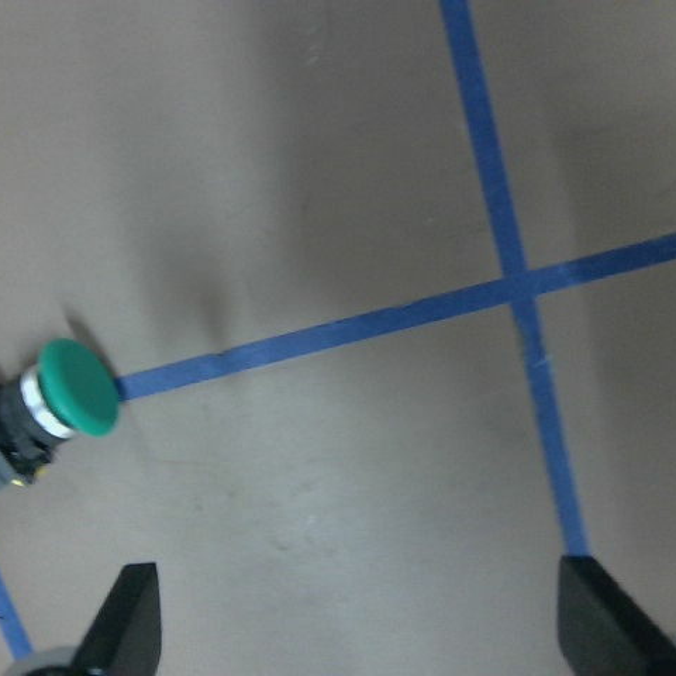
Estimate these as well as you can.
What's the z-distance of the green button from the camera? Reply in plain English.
Somewhere near 0.248 meters.

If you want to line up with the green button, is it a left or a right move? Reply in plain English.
Should be left.

